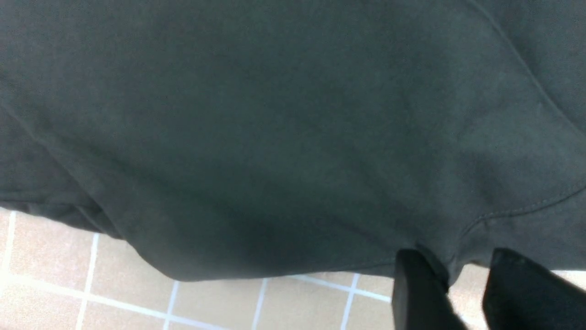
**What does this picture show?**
It shows a dark piece of fabric lying on a pale surface with light grid lines, with dark gripper fingers at the bottom of the view.

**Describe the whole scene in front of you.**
A dark grey piece of cloth with visible seams, possibly a garment, lies spread across most of the view. Beneath it is a pale, beige surface marked with a grid of light lines. My dark gripper fingers show at the bottom edge, towards the right, close to the edge of the cloth.

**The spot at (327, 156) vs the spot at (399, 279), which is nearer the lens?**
spot at (399, 279)

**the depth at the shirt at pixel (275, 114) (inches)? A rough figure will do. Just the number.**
8

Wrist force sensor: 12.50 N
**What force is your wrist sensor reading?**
12.50 N

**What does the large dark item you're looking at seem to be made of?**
Soft woven or knitted fabric

